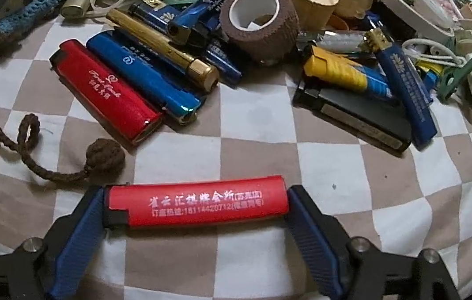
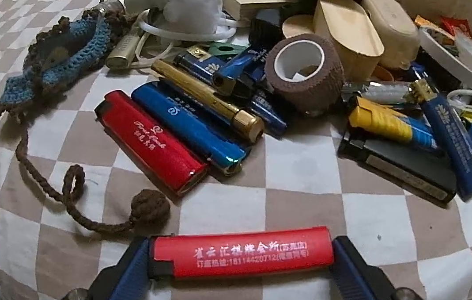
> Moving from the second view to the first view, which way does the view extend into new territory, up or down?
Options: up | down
down
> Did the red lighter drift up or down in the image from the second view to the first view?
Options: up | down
up
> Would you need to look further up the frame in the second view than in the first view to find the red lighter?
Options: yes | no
no
